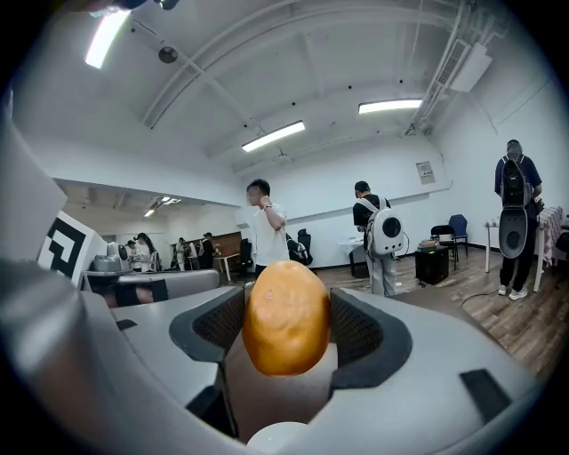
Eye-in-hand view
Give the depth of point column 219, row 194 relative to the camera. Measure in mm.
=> It's about 3565 millimeters away.
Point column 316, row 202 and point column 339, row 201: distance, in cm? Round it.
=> I'd say 62 centimeters.
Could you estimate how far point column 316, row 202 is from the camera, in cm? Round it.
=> I'd estimate 377 centimeters.
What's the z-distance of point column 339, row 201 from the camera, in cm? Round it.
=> Around 353 centimeters.
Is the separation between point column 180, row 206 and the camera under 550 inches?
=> yep
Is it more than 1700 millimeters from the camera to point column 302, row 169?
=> yep
